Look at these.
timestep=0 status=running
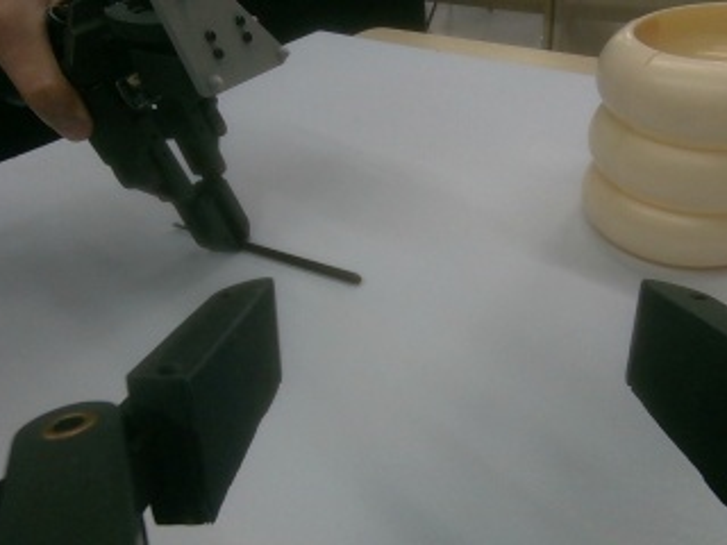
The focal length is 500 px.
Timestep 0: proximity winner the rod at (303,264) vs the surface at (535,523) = The surface at (535,523)
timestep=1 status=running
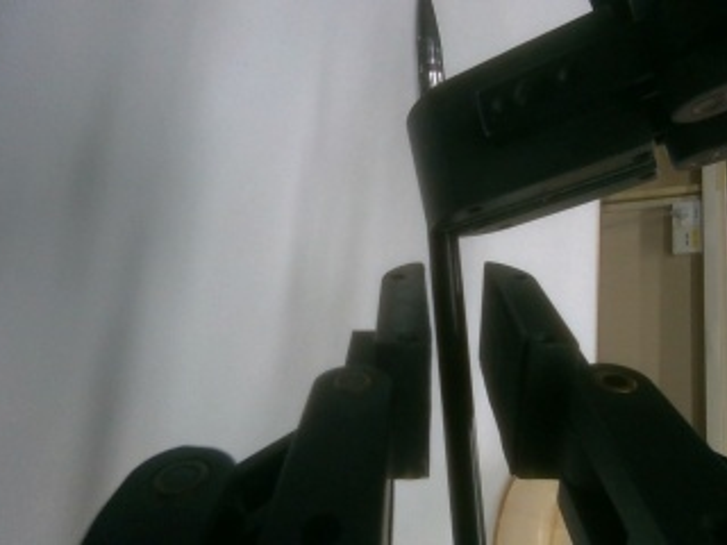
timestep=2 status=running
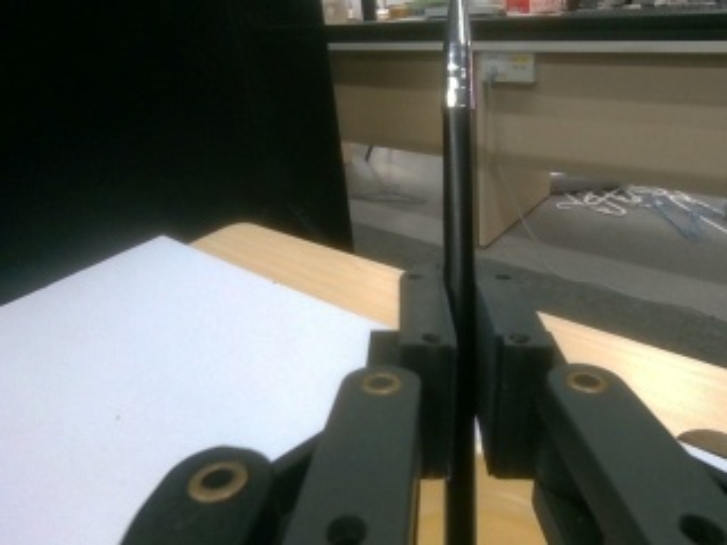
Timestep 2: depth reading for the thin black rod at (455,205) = 104 mm
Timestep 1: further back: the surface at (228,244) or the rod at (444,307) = The surface at (228,244)
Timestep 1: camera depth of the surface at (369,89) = 203 mm
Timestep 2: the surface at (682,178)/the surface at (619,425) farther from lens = The surface at (682,178)
